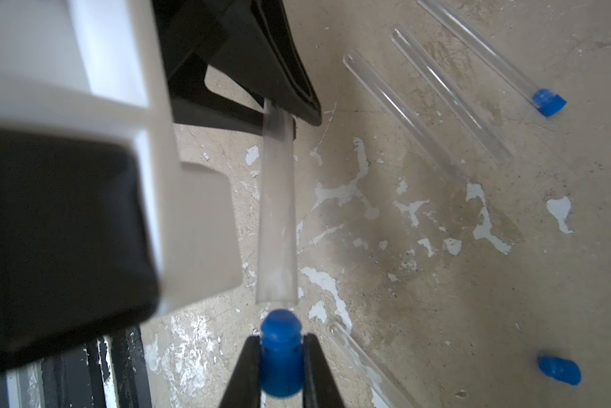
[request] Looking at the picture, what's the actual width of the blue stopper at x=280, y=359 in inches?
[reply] 0.5 inches
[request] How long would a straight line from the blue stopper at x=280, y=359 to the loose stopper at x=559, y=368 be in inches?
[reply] 10.4 inches
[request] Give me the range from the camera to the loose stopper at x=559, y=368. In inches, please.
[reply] 8.2 inches
